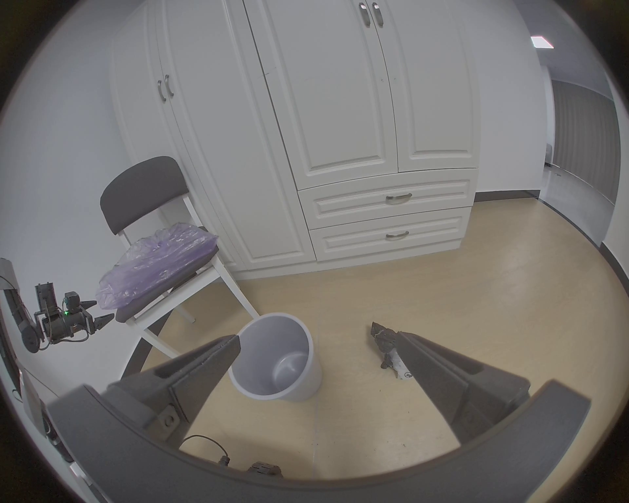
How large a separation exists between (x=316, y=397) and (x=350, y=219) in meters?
0.67

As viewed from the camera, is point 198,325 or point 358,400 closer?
point 358,400

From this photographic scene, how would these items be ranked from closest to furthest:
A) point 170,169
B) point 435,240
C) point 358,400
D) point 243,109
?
point 358,400
point 243,109
point 170,169
point 435,240

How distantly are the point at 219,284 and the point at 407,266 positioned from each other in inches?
44.34

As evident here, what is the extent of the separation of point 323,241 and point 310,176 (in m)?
0.30

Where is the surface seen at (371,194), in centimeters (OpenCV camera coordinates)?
(22.2, -22.6, 63.0)

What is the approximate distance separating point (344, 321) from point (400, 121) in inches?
30.35

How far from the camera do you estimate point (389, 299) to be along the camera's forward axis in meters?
0.67

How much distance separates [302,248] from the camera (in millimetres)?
815

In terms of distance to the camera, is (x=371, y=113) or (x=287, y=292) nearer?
(x=371, y=113)

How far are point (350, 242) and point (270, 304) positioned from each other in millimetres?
487

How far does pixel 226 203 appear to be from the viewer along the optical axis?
0.68 metres

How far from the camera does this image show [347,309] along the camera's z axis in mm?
682

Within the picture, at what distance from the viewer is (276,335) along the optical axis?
49.3 centimetres

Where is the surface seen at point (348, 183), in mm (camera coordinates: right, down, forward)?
(127, -258, 613)

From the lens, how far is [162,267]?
33.6 cm

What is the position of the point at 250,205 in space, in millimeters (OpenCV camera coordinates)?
(-273, -196, 689)

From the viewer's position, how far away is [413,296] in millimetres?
647

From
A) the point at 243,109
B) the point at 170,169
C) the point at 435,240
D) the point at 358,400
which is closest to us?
the point at 358,400

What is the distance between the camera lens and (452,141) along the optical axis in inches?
18.46

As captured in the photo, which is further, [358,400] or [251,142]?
[251,142]

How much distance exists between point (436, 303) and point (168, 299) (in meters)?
0.94

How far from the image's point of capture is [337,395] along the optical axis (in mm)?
427
